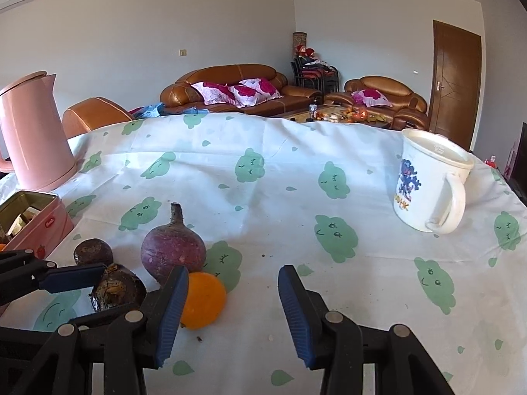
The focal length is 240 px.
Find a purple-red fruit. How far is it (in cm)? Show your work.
Position in the image: (170, 246)
Edge pixels: (142, 264), (194, 231)
Size in pixels = √((194 − 142)² + (264 − 231)²) = 62 px
True size ≈ 4.6 cm
Depth = focal length × true size ÷ size in pixels = 240 × 4.6 ÷ 62 = 17.8 cm
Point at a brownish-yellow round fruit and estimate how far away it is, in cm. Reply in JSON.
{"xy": [206, 298], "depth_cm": 14.4}
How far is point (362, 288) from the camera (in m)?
0.164
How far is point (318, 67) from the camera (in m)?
3.152
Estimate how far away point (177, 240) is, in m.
0.167
